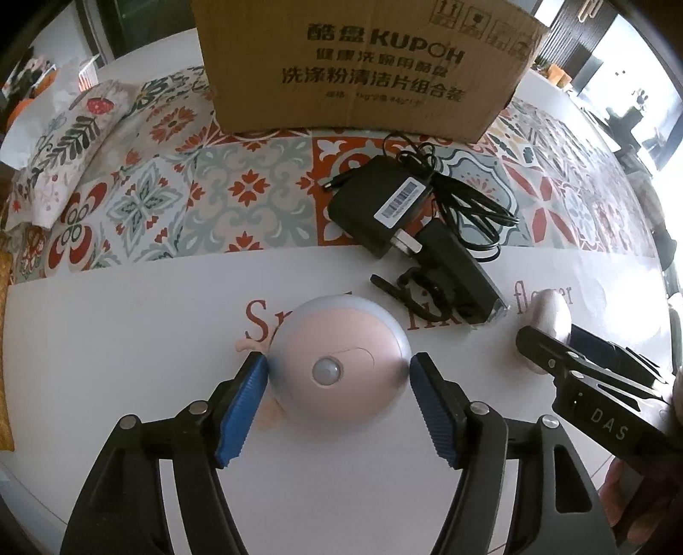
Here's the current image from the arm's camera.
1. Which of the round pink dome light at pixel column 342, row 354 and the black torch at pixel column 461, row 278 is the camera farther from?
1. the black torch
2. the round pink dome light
1.
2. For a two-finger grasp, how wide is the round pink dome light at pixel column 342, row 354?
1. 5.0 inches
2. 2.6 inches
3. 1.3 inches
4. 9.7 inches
2.
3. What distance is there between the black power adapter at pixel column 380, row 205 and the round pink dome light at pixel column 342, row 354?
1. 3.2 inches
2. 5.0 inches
1.
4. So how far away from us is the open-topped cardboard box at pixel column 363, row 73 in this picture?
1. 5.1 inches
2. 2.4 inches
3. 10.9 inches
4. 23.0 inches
1.
